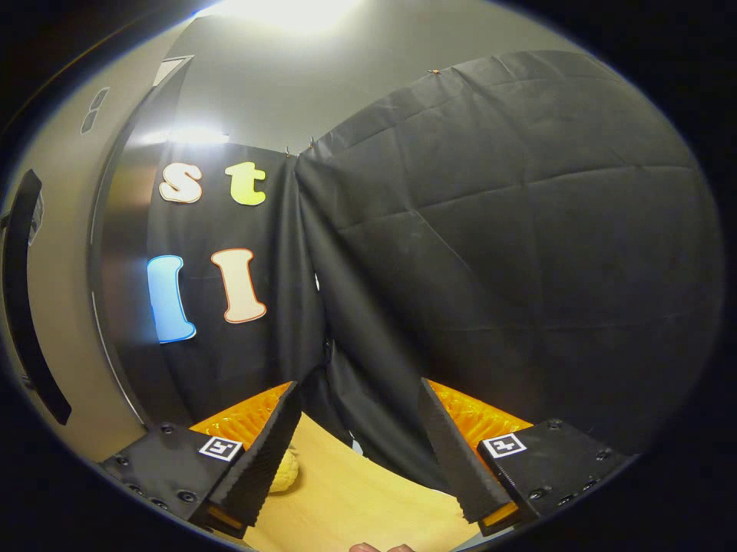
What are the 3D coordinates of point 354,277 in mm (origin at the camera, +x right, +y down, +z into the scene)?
(-51, 5, 882)

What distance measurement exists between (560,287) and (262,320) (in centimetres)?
96.4

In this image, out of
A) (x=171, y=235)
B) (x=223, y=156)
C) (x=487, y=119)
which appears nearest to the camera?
(x=487, y=119)

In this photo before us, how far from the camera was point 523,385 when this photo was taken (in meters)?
0.462

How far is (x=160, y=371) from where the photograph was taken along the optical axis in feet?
1.156

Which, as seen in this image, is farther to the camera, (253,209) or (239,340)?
(253,209)

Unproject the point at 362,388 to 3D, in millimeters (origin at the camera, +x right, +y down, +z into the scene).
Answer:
(-19, 509, 880)

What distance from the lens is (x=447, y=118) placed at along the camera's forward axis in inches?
21.42

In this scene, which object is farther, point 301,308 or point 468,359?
point 301,308

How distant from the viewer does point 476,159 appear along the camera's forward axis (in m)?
0.515

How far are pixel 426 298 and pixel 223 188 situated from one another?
3.079 ft

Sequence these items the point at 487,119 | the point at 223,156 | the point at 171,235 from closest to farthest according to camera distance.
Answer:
the point at 487,119
the point at 171,235
the point at 223,156

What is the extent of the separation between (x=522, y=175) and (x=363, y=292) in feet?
2.142

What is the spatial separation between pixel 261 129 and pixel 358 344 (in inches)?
63.74

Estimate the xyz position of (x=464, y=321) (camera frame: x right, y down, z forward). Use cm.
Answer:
(24.9, 13.2, 58.8)

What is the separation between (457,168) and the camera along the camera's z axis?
55.7cm

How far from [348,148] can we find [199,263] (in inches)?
29.61

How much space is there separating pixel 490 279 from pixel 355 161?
2.179 feet

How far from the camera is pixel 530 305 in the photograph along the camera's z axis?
0.464m

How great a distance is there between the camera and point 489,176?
500 mm

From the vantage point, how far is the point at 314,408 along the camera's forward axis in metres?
0.905

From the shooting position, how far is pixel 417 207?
0.661 metres

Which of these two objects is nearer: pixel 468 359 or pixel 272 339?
pixel 468 359
